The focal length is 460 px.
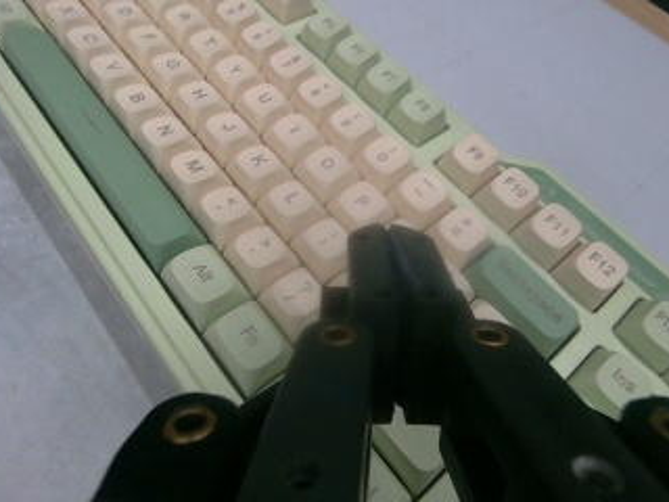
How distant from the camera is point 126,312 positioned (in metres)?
0.14

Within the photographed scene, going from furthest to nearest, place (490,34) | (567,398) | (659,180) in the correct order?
(490,34) → (659,180) → (567,398)

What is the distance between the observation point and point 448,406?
7.6cm

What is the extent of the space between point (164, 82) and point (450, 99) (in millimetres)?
144

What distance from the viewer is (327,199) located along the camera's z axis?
15.6 centimetres

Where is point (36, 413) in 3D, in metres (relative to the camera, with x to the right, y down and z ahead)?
(-0.086, 0.047, 0.133)

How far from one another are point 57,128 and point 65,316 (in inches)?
2.60

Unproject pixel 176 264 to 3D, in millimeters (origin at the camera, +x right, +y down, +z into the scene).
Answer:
(-45, 4, 133)

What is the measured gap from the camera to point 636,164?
0.776 feet

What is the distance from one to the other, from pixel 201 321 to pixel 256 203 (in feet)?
0.14

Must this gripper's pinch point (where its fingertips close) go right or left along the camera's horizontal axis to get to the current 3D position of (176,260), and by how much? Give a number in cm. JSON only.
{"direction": "left", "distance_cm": 5.8}

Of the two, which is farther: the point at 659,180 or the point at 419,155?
the point at 659,180

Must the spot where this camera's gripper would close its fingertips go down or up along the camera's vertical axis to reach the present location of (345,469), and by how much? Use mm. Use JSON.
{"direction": "down", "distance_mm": 18}

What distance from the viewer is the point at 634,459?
50mm

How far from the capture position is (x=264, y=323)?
12.8 centimetres

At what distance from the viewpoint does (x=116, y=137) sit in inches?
6.08

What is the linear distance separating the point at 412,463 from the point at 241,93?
0.14 m

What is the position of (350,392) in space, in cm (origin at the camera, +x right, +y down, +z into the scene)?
(0.2, 1.9, 6.2)

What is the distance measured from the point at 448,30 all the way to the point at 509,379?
0.27m

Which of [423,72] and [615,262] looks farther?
[423,72]

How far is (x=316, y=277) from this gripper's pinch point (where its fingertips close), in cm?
3.4

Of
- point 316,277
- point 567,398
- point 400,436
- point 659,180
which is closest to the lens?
point 567,398

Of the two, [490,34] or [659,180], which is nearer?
[659,180]

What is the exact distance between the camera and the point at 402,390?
0.268 feet

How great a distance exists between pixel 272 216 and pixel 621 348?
11.9cm

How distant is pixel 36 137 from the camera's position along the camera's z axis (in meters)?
0.16

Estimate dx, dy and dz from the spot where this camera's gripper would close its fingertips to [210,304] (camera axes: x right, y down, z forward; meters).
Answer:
(-0.047, 0.008, 0.016)
